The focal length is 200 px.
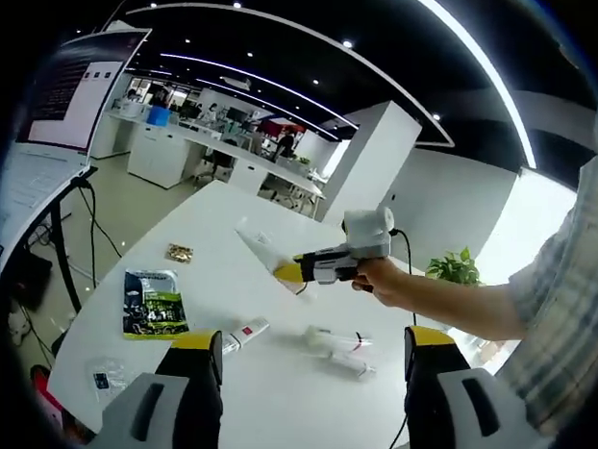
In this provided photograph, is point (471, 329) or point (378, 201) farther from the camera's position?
point (378, 201)

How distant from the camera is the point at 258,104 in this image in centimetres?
509.2

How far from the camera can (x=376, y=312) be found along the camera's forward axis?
0.583 meters

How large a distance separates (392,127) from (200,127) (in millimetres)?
4158

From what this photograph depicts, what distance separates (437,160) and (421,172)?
40.1cm

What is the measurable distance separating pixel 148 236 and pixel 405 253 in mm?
3179

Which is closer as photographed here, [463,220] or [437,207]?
[463,220]

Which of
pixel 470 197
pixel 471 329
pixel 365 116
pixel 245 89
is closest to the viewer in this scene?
pixel 471 329

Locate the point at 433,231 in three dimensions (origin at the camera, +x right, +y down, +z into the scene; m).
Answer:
(1.948, 0.068, 2.500)

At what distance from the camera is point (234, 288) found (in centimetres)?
41.0

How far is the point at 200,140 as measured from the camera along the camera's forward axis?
7.244ft

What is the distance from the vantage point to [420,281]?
10.20 inches

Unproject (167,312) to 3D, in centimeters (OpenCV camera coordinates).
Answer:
(-22.3, 14.2, 26.5)

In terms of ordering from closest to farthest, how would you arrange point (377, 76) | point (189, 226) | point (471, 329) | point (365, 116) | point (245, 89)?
point (471, 329) → point (189, 226) → point (377, 76) → point (365, 116) → point (245, 89)

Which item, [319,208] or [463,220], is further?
[319,208]

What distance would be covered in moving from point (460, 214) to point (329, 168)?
380.0 centimetres

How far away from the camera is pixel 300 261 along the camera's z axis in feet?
1.040

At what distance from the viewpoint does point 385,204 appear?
363.8cm

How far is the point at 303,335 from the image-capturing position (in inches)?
14.83

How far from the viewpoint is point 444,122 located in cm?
221.5

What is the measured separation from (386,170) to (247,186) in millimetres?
1973

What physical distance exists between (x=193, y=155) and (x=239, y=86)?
144.51 inches

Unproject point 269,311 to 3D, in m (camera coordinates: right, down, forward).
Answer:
(-0.064, 0.183, 0.397)
